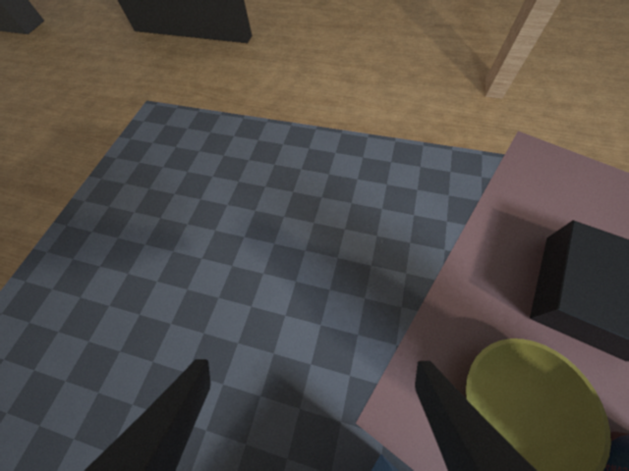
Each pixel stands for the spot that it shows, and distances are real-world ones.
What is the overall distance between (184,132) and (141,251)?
16.2 cm

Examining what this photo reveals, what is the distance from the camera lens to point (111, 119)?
4.452 ft

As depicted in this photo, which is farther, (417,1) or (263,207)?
(417,1)

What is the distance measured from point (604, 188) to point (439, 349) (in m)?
0.244

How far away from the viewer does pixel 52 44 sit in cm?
168.0

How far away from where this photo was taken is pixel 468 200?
0.295m

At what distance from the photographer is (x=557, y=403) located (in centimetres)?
20.8

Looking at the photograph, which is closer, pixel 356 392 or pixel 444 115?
pixel 356 392

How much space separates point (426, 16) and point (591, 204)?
5.954 feet

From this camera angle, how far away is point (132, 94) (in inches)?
56.39

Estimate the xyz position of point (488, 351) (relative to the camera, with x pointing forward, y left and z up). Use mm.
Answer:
(210, -126, -84)

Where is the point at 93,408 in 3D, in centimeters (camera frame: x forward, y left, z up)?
(22.6, 17.2, -13.5)

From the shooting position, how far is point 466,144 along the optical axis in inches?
46.22

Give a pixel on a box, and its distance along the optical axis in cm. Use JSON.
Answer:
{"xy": [586, 287], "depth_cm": 21.5}

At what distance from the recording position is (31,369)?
242 millimetres

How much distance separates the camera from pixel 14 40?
172.2 cm

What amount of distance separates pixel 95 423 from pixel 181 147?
0.920 ft

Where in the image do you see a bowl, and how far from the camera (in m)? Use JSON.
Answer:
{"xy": [541, 405], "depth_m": 0.208}
